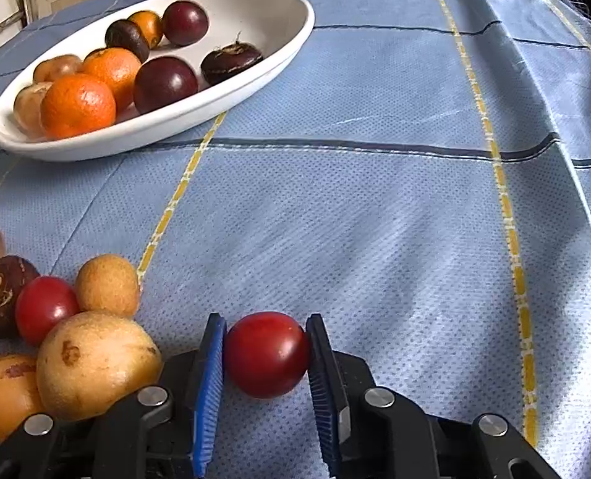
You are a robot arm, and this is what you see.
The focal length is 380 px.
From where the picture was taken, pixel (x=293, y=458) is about 10.6 cm away.
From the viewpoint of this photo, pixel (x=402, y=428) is 7.2 cm away.
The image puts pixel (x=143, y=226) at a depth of 17.1 cm.
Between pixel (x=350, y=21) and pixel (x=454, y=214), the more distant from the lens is pixel (x=350, y=21).
